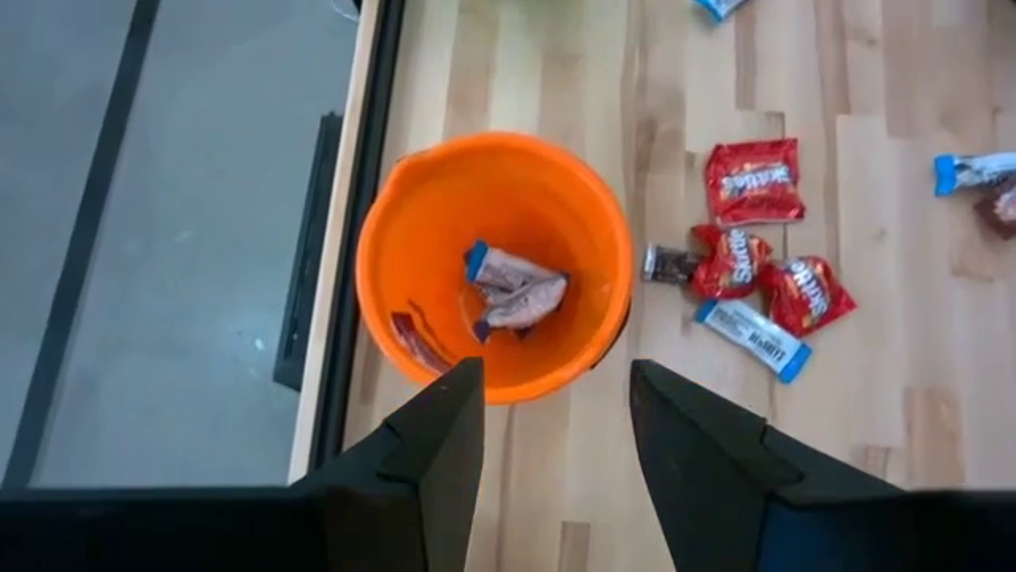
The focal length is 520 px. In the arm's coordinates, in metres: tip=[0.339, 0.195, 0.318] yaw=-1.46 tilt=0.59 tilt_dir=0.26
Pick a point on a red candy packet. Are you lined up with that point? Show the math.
Red candy packet: pixel (753, 173)
Spot straight below the gripper: (566, 404)
Error right in the image ~ 0.165 m
Error up in the image ~ 0.191 m
Image right, in the arm's axes = (cos(yaw), sin(yaw)) = (cos(-1.46), sin(-1.46)) = (0.111, -0.994)
Image up, in the arm's axes = (-sin(yaw), cos(yaw)) = (0.994, 0.111)
Move = error right * image right + error up * image up = 0.165 * (0.111, -0.994) + 0.191 * (0.994, 0.111) = (0.208, -0.143) m
New position = tip + move = (0.339, 0.195) + (0.208, -0.143) = (0.547, 0.052) m
Distance to move = sqrt(0.208**2 + (-0.143)**2) = 0.252 m
Lined up (within 0.02 m)? 0.252 >= 0.02, so no
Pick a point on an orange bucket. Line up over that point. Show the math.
Orange bucket: pixel (499, 189)
Spot straight below the gripper: (566, 404)
Error right in the image ~ -0.042 m
Error up in the image ~ 0.145 m
Image right, in the arm's axes = (cos(yaw), sin(yaw)) = (cos(-1.46), sin(-1.46)) = (0.111, -0.994)
Image up, in the arm's axes = (-sin(yaw), cos(yaw)) = (0.994, 0.111)
Move = error right * image right + error up * image up = -0.042 * (0.111, -0.994) + 0.145 * (0.994, 0.111) = (0.139, 0.058) m
New position = tip + move = (0.339, 0.195) + (0.139, 0.058) = (0.478, 0.253) m
Distance to move = sqrt(0.139**2 + 0.058**2) = 0.151 m
Lined up before the move (within 0.02 m)? 0.151 >= 0.02, so no
